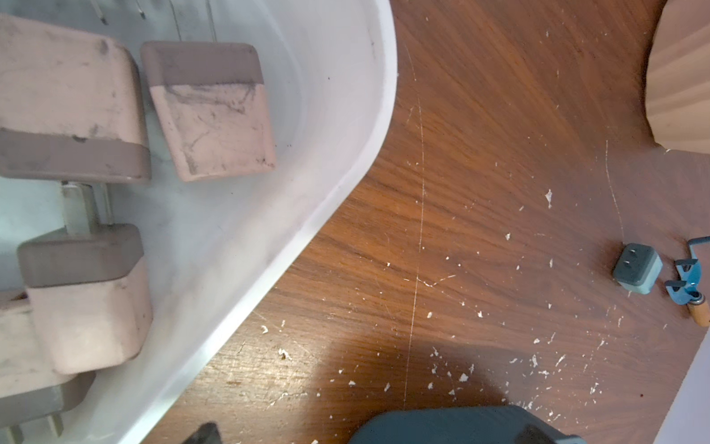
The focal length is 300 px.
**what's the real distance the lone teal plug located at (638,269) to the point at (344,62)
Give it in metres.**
Straight line: 0.373 m.

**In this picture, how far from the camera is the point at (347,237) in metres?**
0.188 m from the camera.

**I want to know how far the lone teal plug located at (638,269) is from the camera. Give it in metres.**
Approximately 0.310 m.

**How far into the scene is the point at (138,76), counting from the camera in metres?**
Somewhere near 0.122 m.

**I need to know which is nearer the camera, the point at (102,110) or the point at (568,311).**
It looks like the point at (102,110) is nearer.

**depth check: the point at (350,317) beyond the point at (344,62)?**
yes

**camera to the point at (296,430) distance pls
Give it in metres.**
0.194 m or so.

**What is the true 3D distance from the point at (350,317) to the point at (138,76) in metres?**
I'd say 0.156 m.

